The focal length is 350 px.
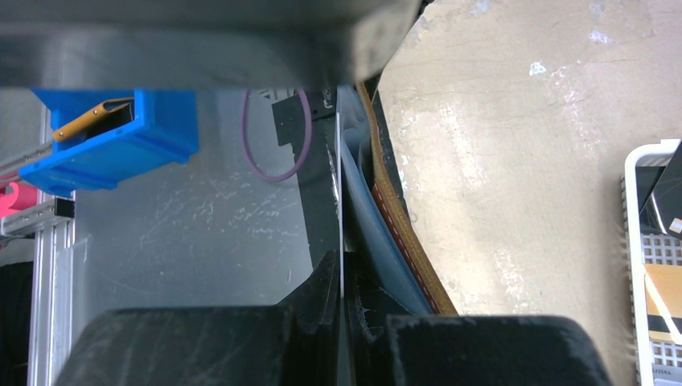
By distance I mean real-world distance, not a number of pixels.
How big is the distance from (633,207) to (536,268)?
9.9 centimetres

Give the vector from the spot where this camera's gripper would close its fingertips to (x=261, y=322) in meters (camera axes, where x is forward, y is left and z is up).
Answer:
(-0.116, 0.006, 0.014)

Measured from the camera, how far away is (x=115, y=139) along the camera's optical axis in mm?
412

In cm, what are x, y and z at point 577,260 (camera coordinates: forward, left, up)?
(34.0, -22.7, -6.2)

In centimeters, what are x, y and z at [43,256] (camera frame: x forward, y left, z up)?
(56.4, 49.7, -9.7)

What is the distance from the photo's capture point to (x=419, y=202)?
402 millimetres

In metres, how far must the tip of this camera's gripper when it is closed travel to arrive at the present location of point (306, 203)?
0.294

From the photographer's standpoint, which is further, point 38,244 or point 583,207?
point 38,244

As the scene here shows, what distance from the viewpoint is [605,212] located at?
342 mm

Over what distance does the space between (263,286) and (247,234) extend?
0.233 feet

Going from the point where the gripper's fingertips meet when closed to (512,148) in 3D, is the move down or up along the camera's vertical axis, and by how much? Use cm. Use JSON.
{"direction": "up", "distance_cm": 8.0}

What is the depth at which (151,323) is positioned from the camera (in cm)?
3.2

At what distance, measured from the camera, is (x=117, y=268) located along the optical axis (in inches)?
20.01

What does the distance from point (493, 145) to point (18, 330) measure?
949mm

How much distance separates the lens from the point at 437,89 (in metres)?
0.423

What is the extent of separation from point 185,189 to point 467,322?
529 mm

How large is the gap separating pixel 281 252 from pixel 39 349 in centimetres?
42.4

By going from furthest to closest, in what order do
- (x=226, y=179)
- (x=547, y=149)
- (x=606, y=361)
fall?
(x=226, y=179), (x=547, y=149), (x=606, y=361)

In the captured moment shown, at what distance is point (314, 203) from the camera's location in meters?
0.432

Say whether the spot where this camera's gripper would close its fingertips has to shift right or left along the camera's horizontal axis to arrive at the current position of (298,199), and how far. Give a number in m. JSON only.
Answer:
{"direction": "left", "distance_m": 0.060}

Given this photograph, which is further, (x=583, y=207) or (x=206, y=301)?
(x=206, y=301)

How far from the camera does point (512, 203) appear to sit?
37.0cm

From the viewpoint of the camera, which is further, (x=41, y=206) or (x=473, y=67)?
(x=41, y=206)

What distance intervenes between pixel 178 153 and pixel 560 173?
0.478 metres

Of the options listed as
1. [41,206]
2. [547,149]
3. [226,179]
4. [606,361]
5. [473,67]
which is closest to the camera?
[606,361]

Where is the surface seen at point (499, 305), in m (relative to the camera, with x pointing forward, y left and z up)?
(0.354, -0.154, -0.110)

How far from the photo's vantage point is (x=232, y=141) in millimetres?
494
